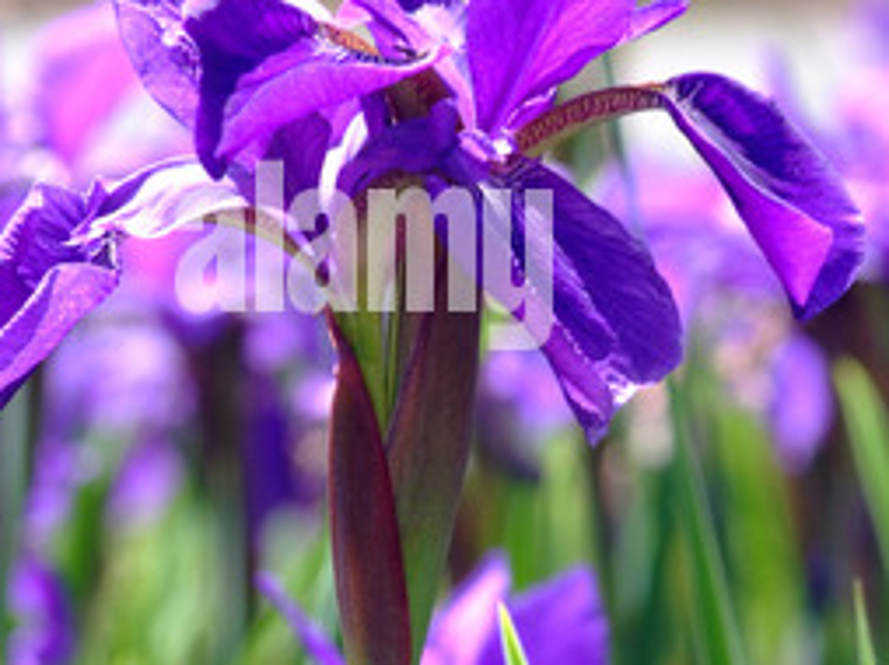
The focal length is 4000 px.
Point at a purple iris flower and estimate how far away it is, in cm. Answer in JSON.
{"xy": [414, 120], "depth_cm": 38.9}
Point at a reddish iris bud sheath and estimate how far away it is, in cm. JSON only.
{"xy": [432, 446], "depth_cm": 39.1}
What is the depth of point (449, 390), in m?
0.391
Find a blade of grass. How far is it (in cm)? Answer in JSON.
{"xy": [719, 652], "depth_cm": 49.0}
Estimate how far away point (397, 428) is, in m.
0.391
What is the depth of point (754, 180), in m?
0.385
